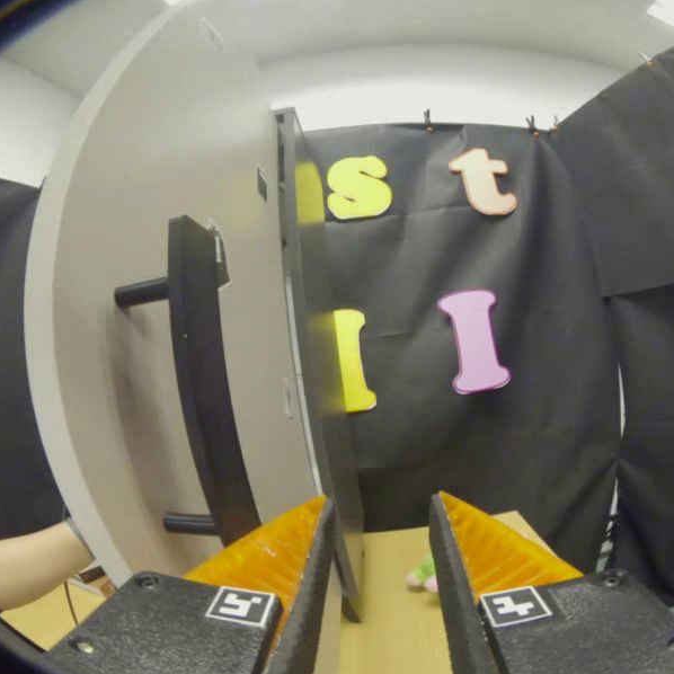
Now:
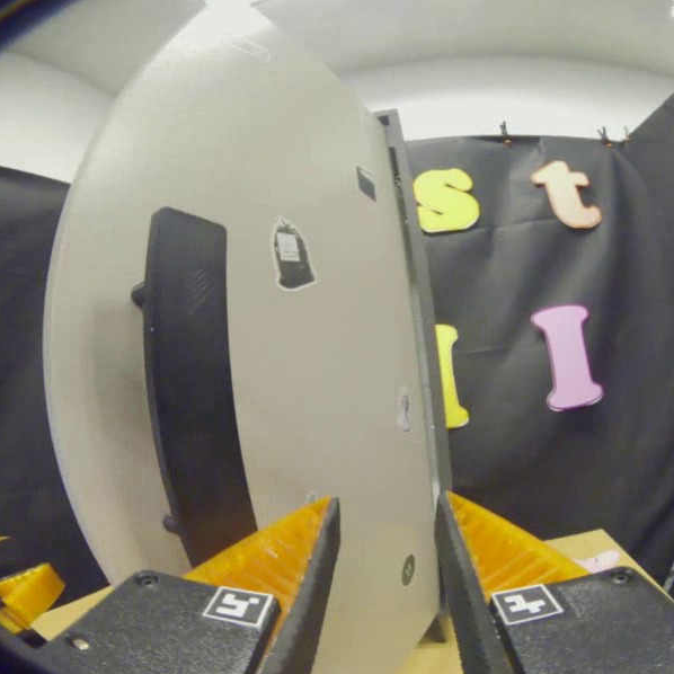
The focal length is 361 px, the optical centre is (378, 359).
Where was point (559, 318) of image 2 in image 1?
[466, 303]
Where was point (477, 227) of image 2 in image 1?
[388, 213]
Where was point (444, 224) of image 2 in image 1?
[356, 211]
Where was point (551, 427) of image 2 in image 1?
[458, 410]
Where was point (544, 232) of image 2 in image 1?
[457, 219]
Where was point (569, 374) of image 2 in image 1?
[476, 358]
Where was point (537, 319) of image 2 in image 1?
[443, 304]
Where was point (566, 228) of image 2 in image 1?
[479, 215]
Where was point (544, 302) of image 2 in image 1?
[452, 287]
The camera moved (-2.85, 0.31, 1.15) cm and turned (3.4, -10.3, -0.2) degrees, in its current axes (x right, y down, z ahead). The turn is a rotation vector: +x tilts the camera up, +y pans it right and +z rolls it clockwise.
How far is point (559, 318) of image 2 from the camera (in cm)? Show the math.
Match in image 1: (466, 303)
Lens distortion: too large to triangulate
Depth by eye ≈ 32.5 cm
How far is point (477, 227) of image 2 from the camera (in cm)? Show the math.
Match in image 1: (388, 213)
Lens distortion: too large to triangulate
Depth by eye ≈ 34.4 cm
